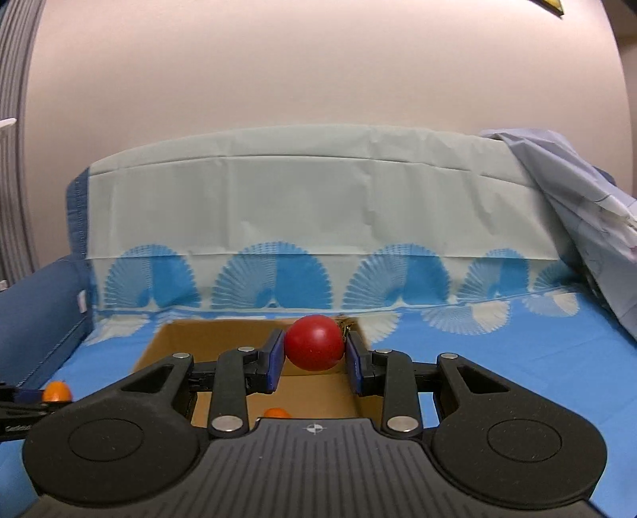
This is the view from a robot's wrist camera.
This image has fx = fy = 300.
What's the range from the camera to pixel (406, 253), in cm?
Roughly 67.4 centimeters.
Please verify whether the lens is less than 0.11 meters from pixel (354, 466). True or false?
True.
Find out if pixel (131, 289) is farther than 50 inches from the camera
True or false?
False.
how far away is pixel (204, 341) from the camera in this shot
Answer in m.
Roughly 0.420 meters.
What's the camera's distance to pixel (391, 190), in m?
That's 0.658 meters.
